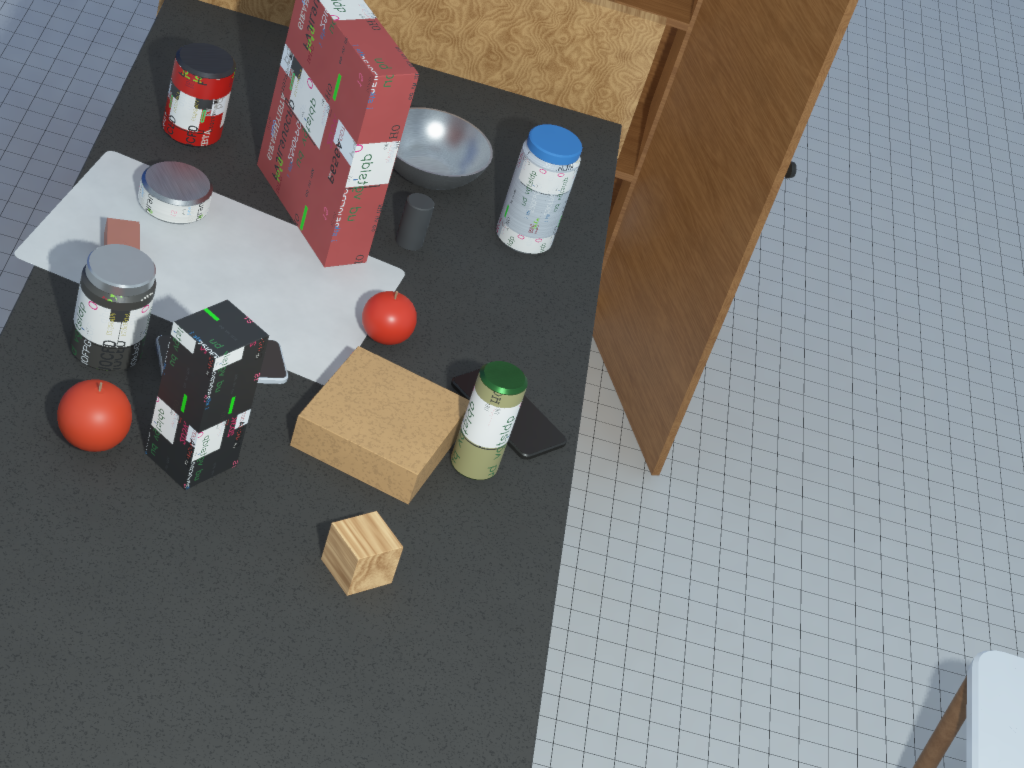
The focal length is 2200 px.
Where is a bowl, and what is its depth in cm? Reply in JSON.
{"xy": [441, 150], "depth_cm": 285.1}
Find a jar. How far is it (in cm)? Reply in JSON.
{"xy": [539, 189], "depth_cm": 267.6}
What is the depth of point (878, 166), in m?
4.69
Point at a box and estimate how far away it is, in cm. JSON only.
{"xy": [336, 125], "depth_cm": 253.9}
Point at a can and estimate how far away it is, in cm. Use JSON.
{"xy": [198, 94], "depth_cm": 267.6}
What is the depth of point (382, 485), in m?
2.34
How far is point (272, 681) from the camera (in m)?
2.11
